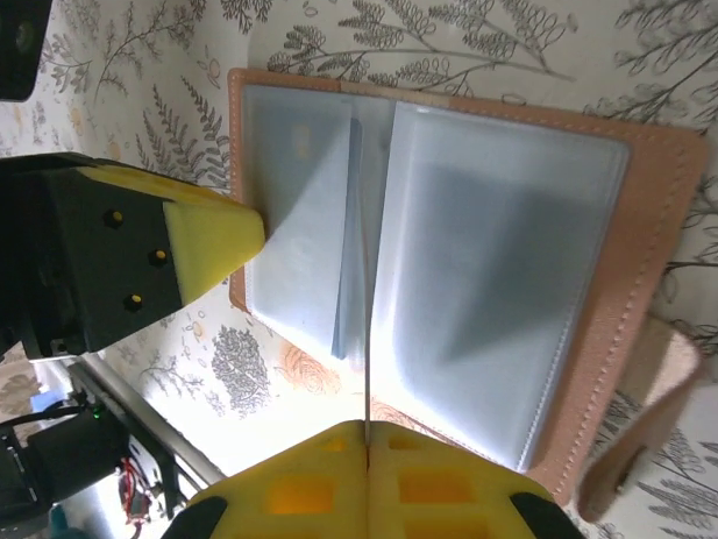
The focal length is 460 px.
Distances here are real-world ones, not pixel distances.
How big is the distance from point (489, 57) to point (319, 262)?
8.4 centimetres

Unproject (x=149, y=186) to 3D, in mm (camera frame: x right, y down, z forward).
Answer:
(-72, -28, 155)

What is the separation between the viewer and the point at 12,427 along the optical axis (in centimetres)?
37.9

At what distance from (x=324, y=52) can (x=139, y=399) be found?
33.4 centimetres

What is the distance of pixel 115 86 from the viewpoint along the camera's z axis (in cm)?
25.7

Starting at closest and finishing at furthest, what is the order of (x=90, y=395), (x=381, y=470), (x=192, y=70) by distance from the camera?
1. (x=381, y=470)
2. (x=192, y=70)
3. (x=90, y=395)

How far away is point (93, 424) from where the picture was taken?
39.6cm

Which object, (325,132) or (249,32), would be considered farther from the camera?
(249,32)

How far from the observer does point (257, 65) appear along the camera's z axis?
174mm

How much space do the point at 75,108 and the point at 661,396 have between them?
358 mm

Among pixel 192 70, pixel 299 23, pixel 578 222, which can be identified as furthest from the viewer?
pixel 192 70

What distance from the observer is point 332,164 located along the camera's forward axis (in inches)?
5.71

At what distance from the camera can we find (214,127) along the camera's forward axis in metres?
0.202

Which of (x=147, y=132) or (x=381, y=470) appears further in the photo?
(x=147, y=132)

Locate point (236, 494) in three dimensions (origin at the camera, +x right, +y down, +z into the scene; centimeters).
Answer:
(-1.7, 3.2, 6.4)

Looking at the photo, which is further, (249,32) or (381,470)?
(249,32)

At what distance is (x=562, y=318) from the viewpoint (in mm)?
110

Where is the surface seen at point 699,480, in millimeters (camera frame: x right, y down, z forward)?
(82, 51, 107)

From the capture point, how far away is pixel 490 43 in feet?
0.374

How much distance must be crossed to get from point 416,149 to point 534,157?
3.2 cm

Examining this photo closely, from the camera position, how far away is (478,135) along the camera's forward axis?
4.39 inches

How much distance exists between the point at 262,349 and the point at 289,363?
0.020 m

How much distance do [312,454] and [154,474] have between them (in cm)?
35.7
